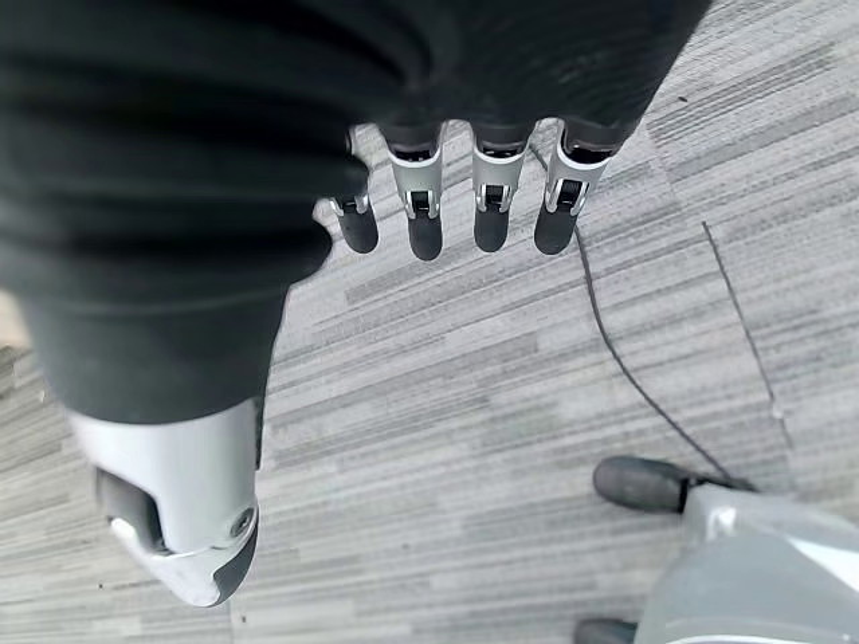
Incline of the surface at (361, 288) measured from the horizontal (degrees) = 0
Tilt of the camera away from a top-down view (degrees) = 23
